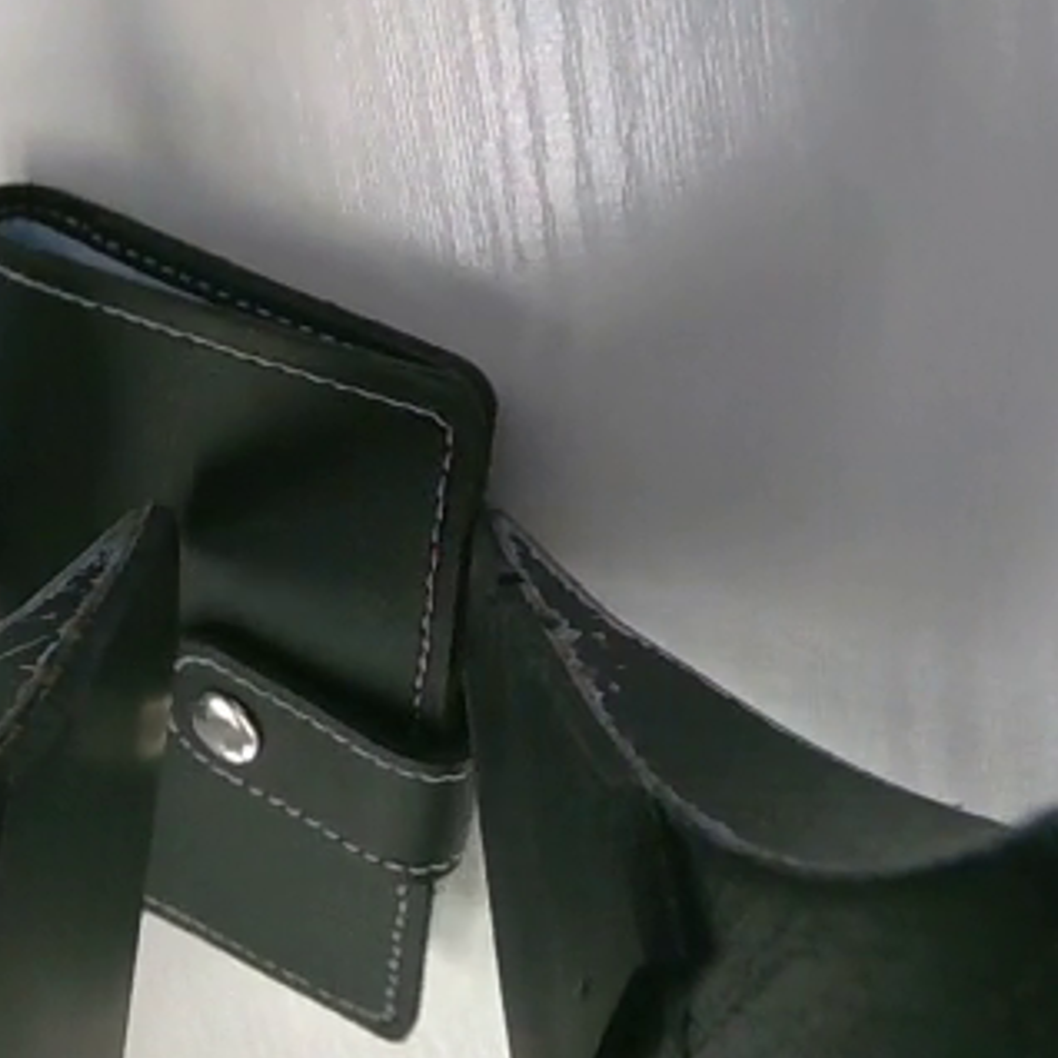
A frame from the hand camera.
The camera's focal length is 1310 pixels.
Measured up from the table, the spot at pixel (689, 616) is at 0.000 meters.
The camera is 0.110 meters above the table.
